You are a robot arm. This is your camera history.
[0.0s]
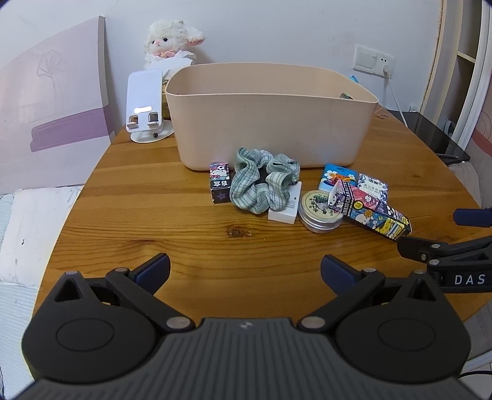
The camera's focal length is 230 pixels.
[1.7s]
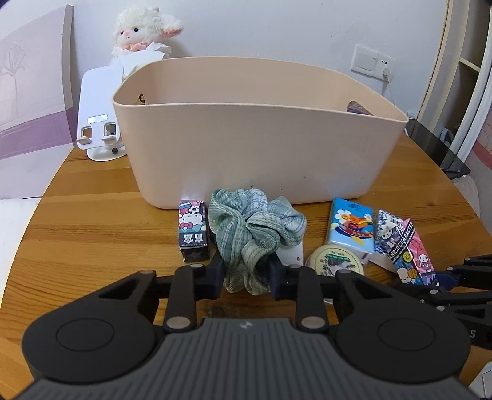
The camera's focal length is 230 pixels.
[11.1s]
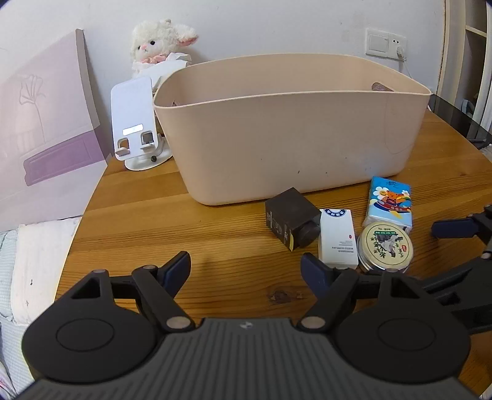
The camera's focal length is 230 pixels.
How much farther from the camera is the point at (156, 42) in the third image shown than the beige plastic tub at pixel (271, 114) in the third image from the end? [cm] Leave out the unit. 12.3
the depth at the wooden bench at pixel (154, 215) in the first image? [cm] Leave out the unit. 26.2
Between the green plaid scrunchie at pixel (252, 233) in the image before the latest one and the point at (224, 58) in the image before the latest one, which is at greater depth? point at (224, 58) in the image before the latest one
